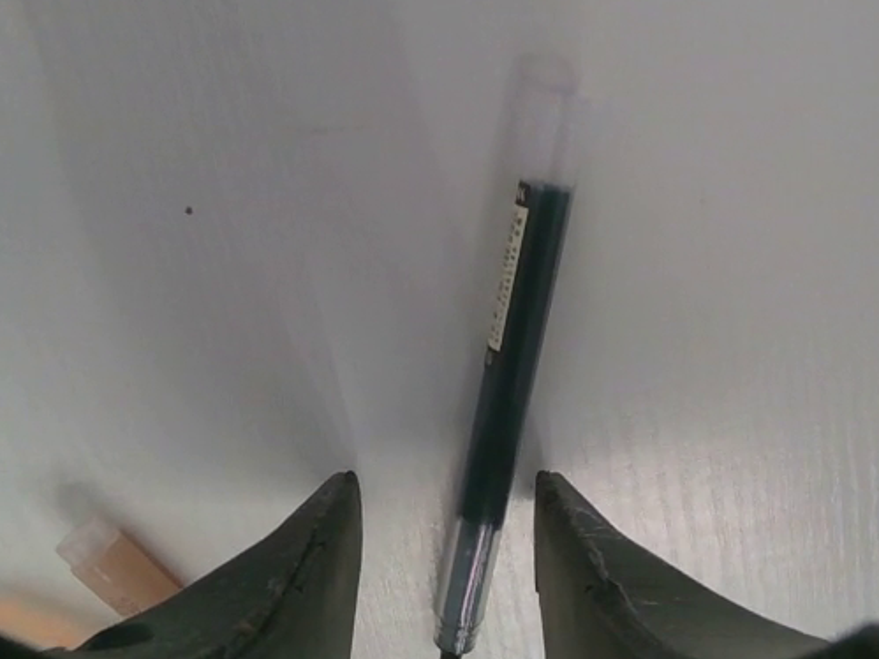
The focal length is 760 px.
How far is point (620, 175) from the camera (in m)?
0.128
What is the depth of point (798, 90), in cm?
12.4
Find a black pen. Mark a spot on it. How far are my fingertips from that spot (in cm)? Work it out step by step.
Where the fingertips would meet: at (446, 486), depth ≈ 14.9 cm
Black pen: at (546, 110), depth ≈ 12.4 cm
Ahead = object depth - fingertip depth = 12.4 - 14.9 = -2.5 cm
Right of the fingertips ≈ 1.7 cm
Down from the fingertips ≈ -6.5 cm
Total distance = sqrt(ahead^2 + right^2 + down^2) = sqrt((-2.5)^2 + 1.7^2 + (-6.5)^2) = 7.2 cm
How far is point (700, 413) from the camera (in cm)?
14.6
